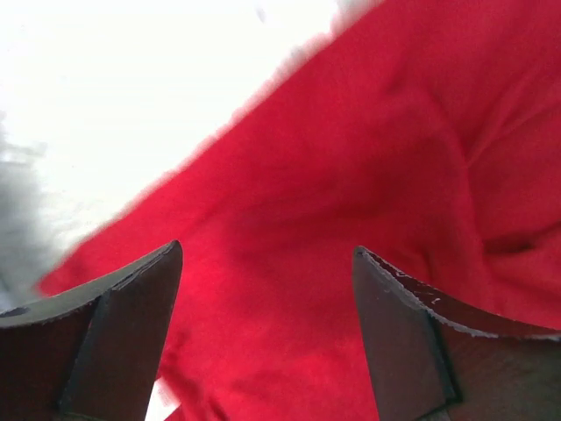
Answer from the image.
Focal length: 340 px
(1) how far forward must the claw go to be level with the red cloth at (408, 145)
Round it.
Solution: That'd be 0.06 metres.
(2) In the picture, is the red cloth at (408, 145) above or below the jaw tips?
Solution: The red cloth at (408, 145) appears above the jaw tips in the picture.
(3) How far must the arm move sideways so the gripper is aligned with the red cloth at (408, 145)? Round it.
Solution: From here, 0.07 metres to the right.
